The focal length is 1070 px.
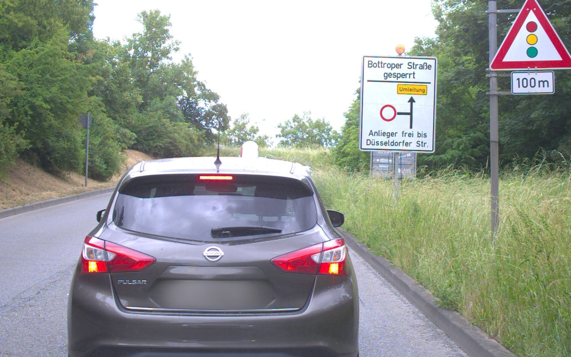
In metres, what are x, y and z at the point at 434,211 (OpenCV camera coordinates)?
(2.05, 0.45, 14.77)

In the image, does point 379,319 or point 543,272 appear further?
point 379,319

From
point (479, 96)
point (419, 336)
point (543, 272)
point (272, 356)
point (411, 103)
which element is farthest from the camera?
point (479, 96)

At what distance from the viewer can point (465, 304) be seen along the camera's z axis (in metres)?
9.78

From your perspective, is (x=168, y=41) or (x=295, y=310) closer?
(x=295, y=310)

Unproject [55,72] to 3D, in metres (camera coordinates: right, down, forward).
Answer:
(-7.62, -3.49, 35.38)

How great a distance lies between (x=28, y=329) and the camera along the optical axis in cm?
951

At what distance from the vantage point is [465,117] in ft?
119

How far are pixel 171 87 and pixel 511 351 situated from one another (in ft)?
227

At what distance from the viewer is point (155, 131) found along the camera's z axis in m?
71.1

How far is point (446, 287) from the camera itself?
32.8 ft

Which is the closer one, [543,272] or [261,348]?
[261,348]

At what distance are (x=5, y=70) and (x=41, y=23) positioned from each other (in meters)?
3.74

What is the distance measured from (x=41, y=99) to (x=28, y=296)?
2282cm

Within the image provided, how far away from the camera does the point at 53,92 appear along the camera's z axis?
1345 inches

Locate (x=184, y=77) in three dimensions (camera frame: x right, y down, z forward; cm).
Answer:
(-735, -731, 7803)

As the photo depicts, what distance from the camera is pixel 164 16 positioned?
78770 millimetres

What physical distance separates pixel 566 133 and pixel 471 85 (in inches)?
147

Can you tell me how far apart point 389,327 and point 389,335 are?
0.58m

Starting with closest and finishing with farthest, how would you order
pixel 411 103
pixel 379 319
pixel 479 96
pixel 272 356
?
pixel 272 356 < pixel 379 319 < pixel 411 103 < pixel 479 96

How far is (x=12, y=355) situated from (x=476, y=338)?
3.62 meters

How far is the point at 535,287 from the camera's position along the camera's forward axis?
26.1ft

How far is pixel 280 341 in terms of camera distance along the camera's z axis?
235 inches
